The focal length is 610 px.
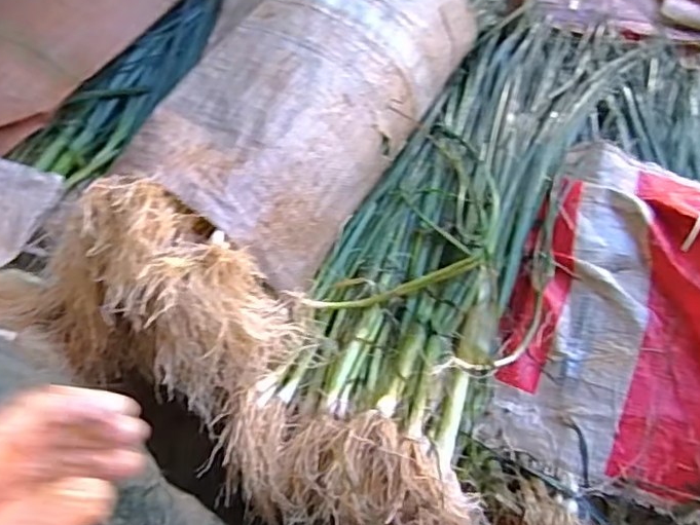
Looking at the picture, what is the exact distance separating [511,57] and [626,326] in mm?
537

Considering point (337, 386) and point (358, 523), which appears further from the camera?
point (337, 386)

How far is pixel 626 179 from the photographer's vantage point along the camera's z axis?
728 millimetres

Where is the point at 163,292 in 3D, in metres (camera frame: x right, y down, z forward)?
(-0.168, 0.027, 0.550)

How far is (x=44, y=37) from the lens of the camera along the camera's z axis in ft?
3.00

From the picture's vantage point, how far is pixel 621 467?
1.843ft

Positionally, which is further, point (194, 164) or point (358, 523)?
point (194, 164)

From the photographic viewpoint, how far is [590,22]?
1065mm

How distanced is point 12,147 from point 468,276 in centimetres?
68.7

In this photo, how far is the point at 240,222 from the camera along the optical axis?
0.60m

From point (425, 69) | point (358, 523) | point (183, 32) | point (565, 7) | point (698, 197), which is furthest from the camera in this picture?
point (565, 7)

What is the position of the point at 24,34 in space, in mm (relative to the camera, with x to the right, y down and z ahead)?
(-482, -337, 909)

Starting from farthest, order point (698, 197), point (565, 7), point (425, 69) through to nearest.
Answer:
point (565, 7), point (425, 69), point (698, 197)

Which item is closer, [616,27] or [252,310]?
[252,310]

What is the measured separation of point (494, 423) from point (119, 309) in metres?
0.38

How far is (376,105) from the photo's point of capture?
0.73 metres

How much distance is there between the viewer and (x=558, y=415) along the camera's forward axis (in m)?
0.59

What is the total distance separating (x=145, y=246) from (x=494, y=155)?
17.47 inches

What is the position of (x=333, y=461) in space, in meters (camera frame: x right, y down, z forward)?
(-0.015, 0.185, 0.558)

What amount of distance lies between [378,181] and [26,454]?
1.867ft

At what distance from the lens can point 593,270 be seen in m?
0.65

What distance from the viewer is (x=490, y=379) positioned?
61.7 cm

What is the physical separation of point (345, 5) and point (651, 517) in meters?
0.65
